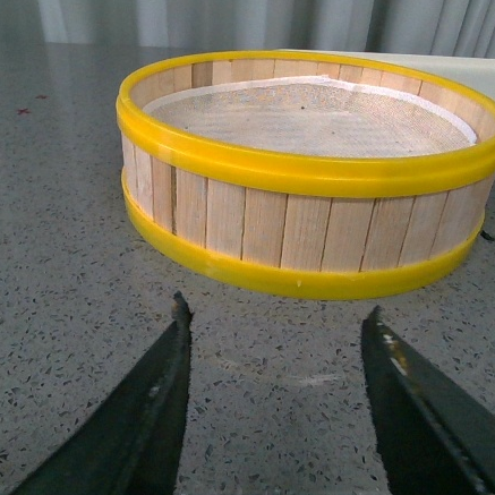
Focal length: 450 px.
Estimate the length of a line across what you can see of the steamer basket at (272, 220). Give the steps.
True size ≈ 17.7 cm
Opposite edges: (124, 156), (487, 194)
Apparent size = √((487 - 124)² + (194 - 156)²) = 365 px
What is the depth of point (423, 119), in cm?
31.6
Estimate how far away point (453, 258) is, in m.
0.218
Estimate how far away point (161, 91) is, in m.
0.306
